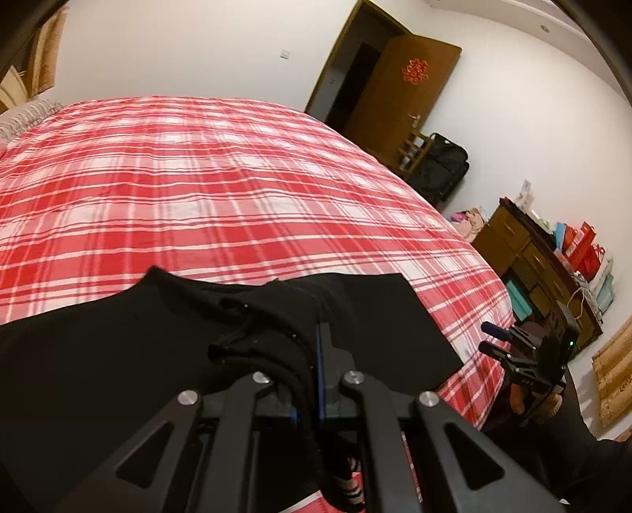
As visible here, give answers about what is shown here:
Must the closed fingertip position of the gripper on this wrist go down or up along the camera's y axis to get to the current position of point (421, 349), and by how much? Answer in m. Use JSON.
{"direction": "down", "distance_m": 0.063}

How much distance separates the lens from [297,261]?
0.32m

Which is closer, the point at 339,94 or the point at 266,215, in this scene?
the point at 266,215

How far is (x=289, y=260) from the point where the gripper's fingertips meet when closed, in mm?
188

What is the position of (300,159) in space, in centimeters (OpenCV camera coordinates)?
(-2.4, -28.4, 59.5)

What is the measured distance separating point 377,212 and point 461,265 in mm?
255

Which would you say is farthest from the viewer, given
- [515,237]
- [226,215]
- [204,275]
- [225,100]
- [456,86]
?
[456,86]

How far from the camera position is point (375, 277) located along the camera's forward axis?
1.065 feet

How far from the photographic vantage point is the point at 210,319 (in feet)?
0.66

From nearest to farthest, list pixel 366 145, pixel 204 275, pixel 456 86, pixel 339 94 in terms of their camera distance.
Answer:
1. pixel 204 275
2. pixel 456 86
3. pixel 366 145
4. pixel 339 94

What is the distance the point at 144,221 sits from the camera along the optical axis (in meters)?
0.26

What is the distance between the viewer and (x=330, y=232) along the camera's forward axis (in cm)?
39.2

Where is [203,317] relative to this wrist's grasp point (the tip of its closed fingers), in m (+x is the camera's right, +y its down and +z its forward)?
(-0.092, 0.008, 0.068)

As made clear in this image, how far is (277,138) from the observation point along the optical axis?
685mm

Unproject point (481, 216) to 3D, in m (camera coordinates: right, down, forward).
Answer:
(1.535, -0.461, 1.760)

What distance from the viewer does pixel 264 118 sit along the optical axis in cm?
86.4

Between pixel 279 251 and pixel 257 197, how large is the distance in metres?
0.13

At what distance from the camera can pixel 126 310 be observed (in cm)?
16.6

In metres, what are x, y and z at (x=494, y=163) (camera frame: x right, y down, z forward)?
(1.700, -0.962, 1.621)

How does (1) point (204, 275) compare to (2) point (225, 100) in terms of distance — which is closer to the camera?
(1) point (204, 275)

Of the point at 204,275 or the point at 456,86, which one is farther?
the point at 456,86

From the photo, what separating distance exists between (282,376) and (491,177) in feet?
8.16

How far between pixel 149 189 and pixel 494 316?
73.3 cm

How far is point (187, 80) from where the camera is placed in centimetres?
135.1

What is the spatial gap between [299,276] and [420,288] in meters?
0.22

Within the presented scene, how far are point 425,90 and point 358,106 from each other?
100.8 cm

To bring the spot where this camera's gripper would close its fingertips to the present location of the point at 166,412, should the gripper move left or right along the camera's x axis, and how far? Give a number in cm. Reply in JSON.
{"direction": "left", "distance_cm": 4.2}
